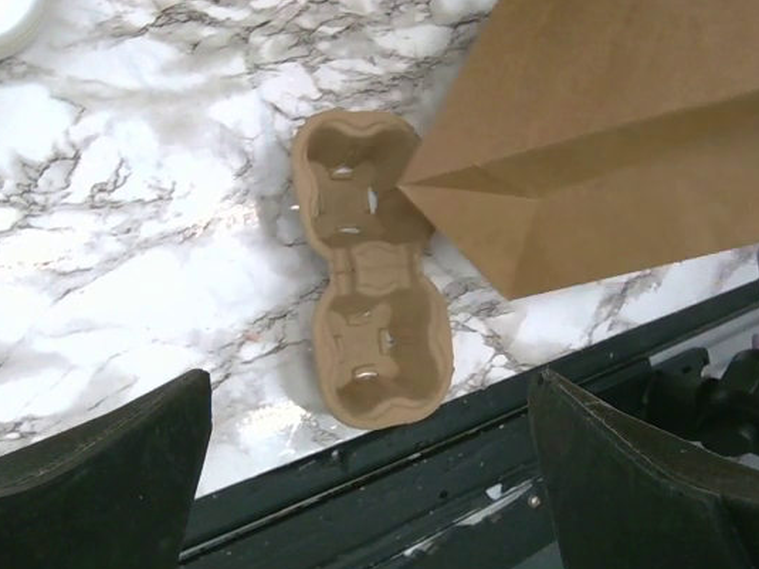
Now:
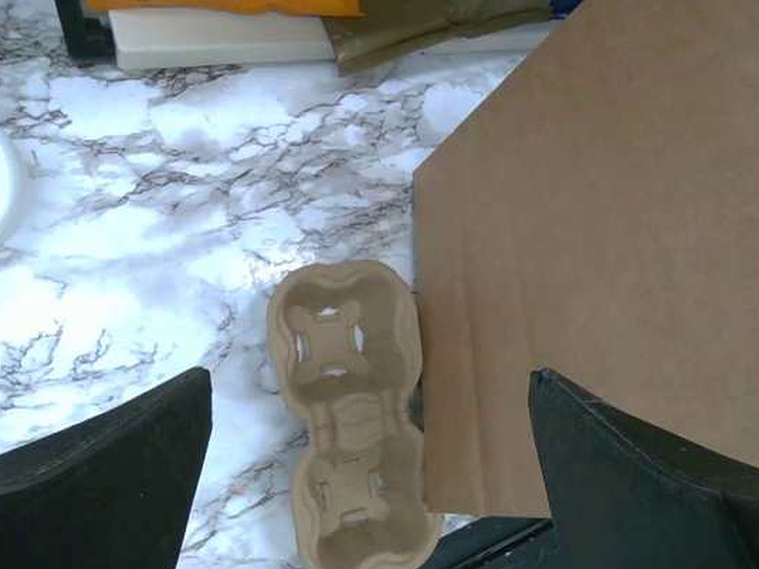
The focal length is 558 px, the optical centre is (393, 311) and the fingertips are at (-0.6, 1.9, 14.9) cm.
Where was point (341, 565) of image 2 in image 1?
[357, 406]
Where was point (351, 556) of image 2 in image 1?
[365, 401]
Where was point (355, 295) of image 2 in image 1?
[371, 155]
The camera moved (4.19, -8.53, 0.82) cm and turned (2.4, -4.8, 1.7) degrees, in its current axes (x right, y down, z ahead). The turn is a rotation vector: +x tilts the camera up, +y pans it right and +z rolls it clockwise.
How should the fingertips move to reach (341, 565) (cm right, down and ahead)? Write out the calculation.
Match in image 1: (357, 406)
Lens distortion: small
Without the rotation = (357, 406) rotated by (-2.4, 4.8, -1.7) degrees = (407, 430)
Parallax in y = 430 - 565 = -135 px
Pixels from centre = 430 - 311 = 119 px
Depth = (focal length * move down - pixels from centre * move ahead) / parallax = (558 * (-8.53) - 119 * 0.82) / (-135) = (-4759.74 - 97.58) / (-135) = -4857.32 / (-135) = 36.0 cm
Right of the camera = (x - centre x) * depth / focal length = (341 - 393) * 36.0 / 558 = -3.4 cm
Down from the camera = (y - centre y) * depth / focal length = (565 - 311) * 36.0 / 558 = 16.4 cm
Offset = (right, down, depth) - fingertips = (-3.4, 16.4, 36.0) - (-0.6, 1.9, 14.9) = (-2.8, 14.5, 21.1) cm
If I closed now, would that point be between the fingertips? no
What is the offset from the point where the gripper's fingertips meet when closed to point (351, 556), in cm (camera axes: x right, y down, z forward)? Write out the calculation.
Match in image 1: (365, 401)
Lens distortion: small
Without the rotation = (365, 401) rotated by (-2.4, 4.8, -1.7) degrees = (415, 425)
Parallax in y = 425 - 556 = -131 px
Pixels from centre = 425 - 311 = 114 px
Depth = (focal length * move down - pixels from centre * move ahead) / parallax = (558 * (-8.53) - 114 * 0.82) / (-131) = (-4759.74 - 93.48) / (-131) = -4853.22 / (-131) = 37.0 cm
Right of the camera ~ -2.9 cm
Down from the camera ~ 16.4 cm
Offset = (right, down, depth) - fingertips = (-2.9, 16.4, 37.0) - (-0.6, 1.9, 14.9) = (-2.3, 14.5, 22.1) cm
If I closed now, would that point be between the fingertips? no
